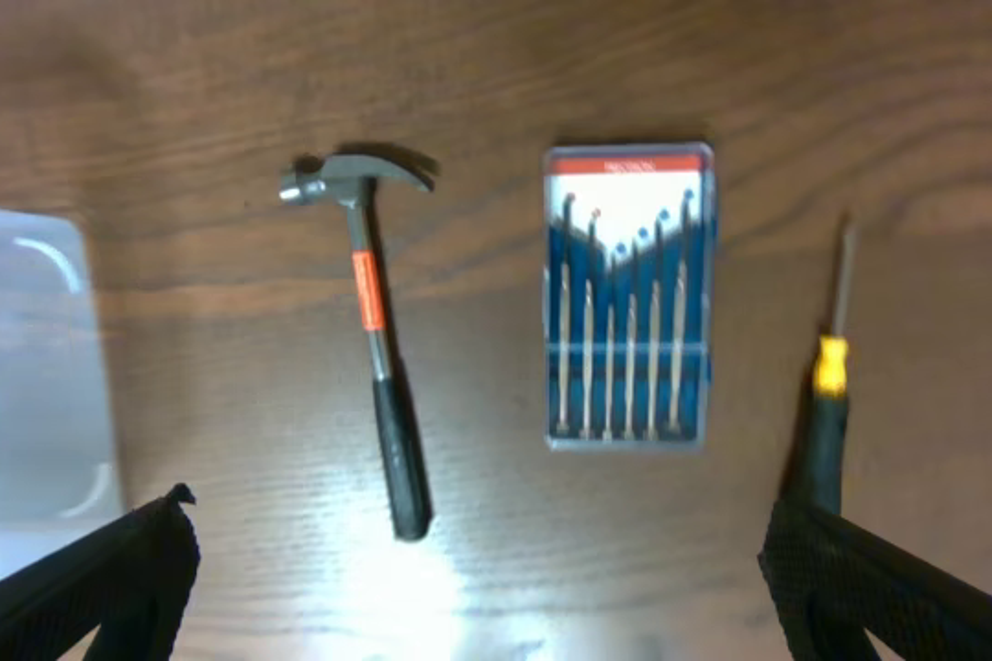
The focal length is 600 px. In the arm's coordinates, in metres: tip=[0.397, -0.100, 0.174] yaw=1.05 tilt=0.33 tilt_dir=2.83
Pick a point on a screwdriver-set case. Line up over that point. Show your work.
Screwdriver-set case: at (629, 193)
Where the gripper would land: (504, 359)
Gap right in the picture: about 0.054 m
Gap up in the picture: about 0.076 m
Picture right, in the arm's axes = (cos(yaw), sin(yaw)) = (cos(1.05), sin(1.05)) = (0.498, 0.867)
Picture up, in the arm's axes = (-sin(yaw), cos(yaw)) = (-0.867, 0.498)
Move = gap right * picture right + gap up * picture up = 0.054 * (0.498, 0.867) + 0.076 * (-0.867, 0.498) = (-0.039, 0.085) m
Goal = tip + move = (0.397, -0.100) + (-0.039, 0.085) = (0.358, -0.015) m
Length of the move = sqrt((-0.039)^2 + 0.085^2) = 0.094 m
Lined up before the move (within 0.02 m)? 0.094 >= 0.02, so no
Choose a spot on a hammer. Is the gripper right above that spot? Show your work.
Hammer: at (346, 175)
Where the gripper would land: (504, 359)
Gap right in the picture: about -0.070 m
Gap up in the picture: about 0.083 m
Picture right, in the arm's axes = (cos(yaw), sin(yaw)) = (cos(1.05), sin(1.05)) = (0.498, 0.867)
Picture up, in the arm's axes = (-sin(yaw), cos(yaw)) = (-0.867, 0.498)
Move = gap right * picture right + gap up * picture up = -0.070 * (0.498, 0.867) + 0.083 * (-0.867, 0.498) = (-0.107, -0.019) m
Goal = tip + move = (0.397, -0.100) + (-0.107, -0.019) = (0.290, -0.119) m
Length of the move = sqrt((-0.107)^2 + (-0.019)^2) = 0.109 m
Lined up (within 0.02 m)? 0.109 >= 0.02, so no
